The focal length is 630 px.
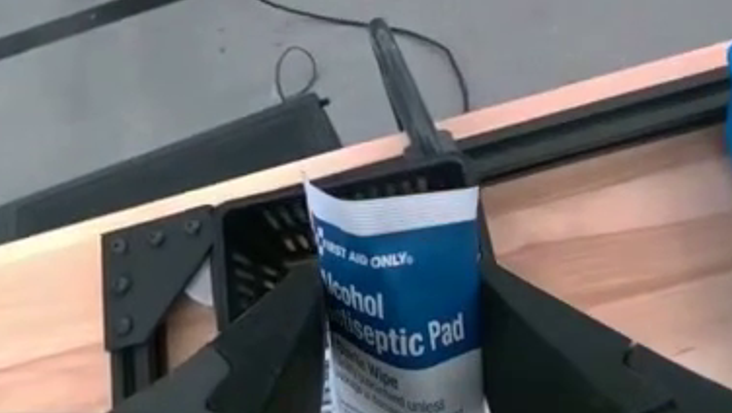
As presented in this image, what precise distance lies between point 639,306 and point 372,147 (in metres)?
0.145

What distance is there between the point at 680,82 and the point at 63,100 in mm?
1503

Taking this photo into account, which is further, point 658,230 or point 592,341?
point 658,230

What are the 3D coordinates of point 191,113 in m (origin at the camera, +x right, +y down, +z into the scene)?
(-0.391, -0.207, 1.393)

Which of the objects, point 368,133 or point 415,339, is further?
point 368,133

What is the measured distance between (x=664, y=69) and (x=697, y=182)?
60mm

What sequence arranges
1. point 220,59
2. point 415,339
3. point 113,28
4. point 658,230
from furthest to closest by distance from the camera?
point 113,28 → point 220,59 → point 658,230 → point 415,339

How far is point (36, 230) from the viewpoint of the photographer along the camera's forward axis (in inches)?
29.86

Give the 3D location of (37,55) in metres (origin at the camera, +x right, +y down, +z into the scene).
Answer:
(-0.837, -0.385, 1.561)

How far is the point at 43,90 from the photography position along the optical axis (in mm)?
1514

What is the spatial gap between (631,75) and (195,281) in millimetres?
236

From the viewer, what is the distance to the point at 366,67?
1.337m

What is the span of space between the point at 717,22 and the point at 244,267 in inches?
48.93

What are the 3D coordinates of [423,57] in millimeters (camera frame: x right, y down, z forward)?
(119, -313, 1320)

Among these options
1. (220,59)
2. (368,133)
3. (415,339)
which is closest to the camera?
(415,339)

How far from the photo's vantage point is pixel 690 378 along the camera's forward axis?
6.8 centimetres

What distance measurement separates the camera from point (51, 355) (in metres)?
0.320

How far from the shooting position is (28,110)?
150.5 centimetres

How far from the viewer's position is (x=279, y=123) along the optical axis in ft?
2.419

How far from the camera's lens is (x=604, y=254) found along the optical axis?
0.286m

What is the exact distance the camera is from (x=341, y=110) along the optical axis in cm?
131.2

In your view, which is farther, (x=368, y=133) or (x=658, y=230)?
(x=368, y=133)

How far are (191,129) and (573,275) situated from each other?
120.8 centimetres
